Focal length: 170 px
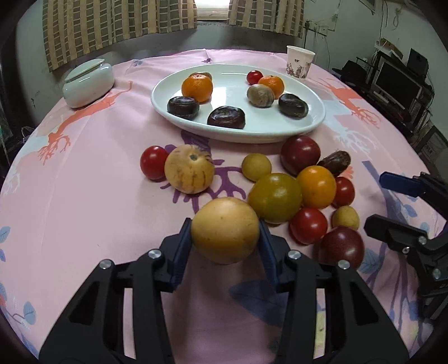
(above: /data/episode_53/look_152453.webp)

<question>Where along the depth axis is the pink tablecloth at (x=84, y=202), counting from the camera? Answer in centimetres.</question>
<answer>13.1cm</answer>
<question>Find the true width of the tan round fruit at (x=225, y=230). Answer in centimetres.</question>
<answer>4.3cm</answer>
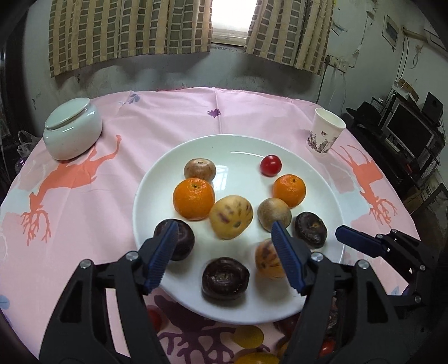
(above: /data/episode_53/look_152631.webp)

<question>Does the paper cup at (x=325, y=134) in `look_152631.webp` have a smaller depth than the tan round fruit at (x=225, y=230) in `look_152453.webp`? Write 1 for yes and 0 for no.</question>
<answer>0</answer>
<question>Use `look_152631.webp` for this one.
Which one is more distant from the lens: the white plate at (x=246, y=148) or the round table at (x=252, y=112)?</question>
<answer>the round table</answer>
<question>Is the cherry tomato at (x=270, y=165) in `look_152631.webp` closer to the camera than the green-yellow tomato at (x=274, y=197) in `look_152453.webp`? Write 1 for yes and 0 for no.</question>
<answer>0</answer>
